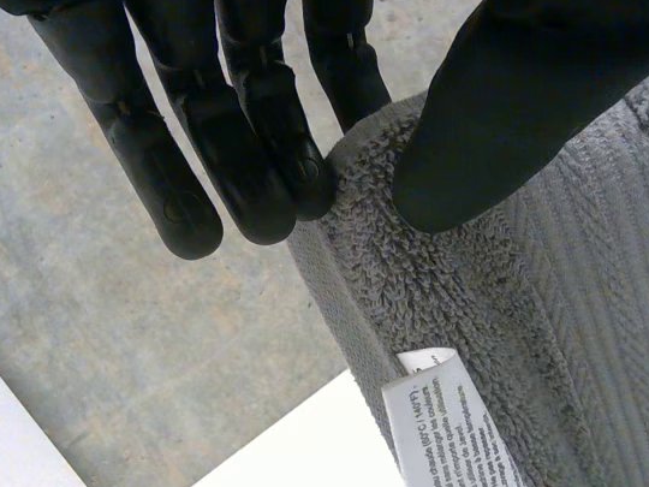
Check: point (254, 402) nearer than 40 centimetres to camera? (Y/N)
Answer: N.
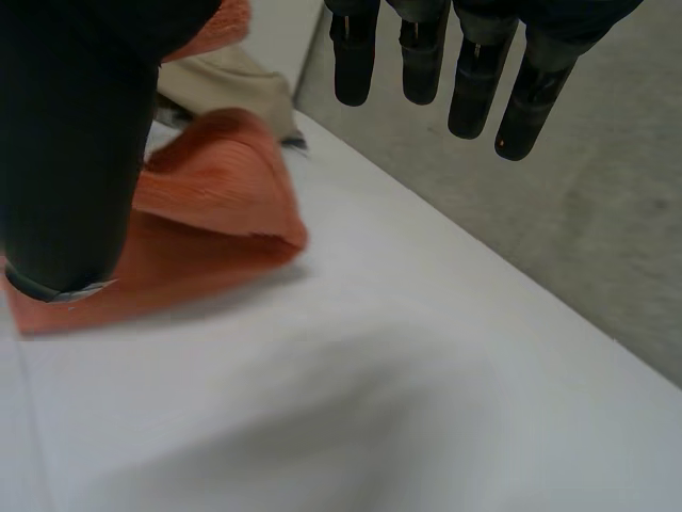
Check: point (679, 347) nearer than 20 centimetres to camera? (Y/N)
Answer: N.
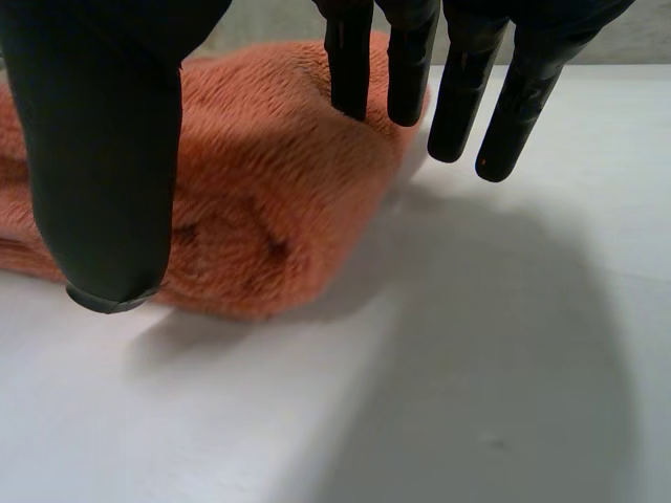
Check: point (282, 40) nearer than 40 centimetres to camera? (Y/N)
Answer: N.
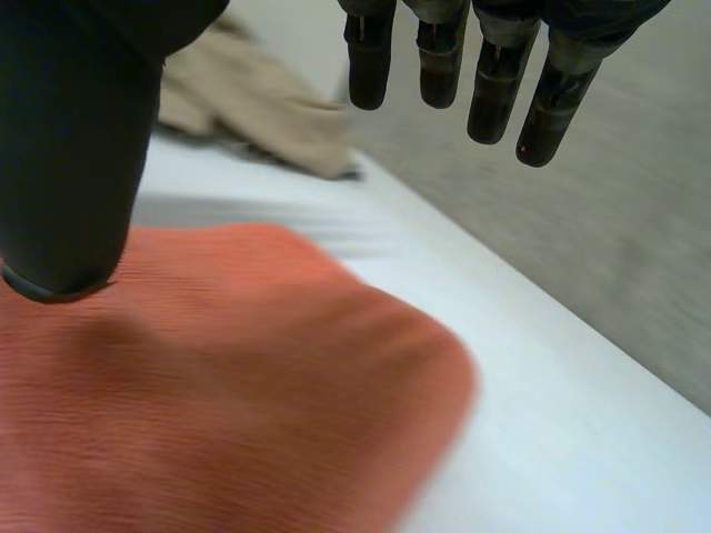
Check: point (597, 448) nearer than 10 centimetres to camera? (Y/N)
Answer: N.
